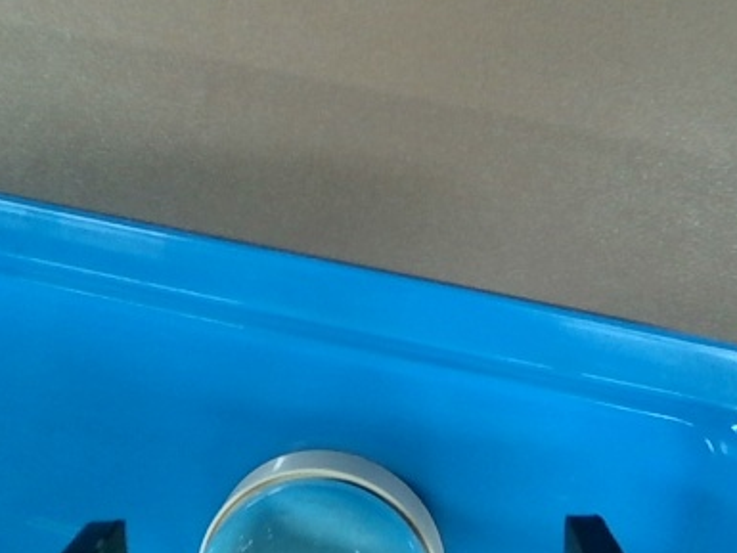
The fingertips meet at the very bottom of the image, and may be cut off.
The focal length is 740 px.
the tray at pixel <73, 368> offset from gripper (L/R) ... Left 7.7 cm
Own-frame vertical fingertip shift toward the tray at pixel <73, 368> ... Up
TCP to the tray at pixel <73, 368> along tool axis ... 4.2 cm
